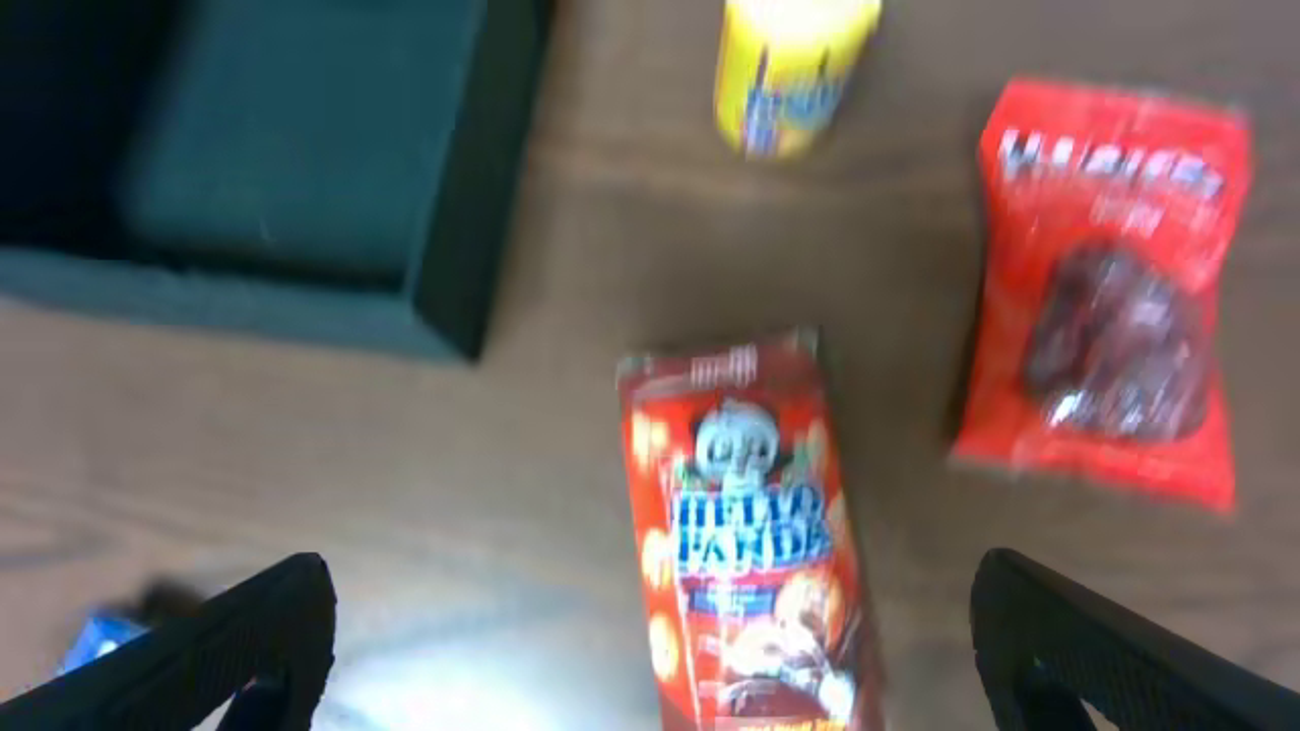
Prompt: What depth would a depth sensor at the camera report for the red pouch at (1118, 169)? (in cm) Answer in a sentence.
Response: I'd estimate 26.7 centimetres.

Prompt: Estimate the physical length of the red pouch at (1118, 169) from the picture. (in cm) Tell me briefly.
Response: Around 15.9 centimetres, longest side.

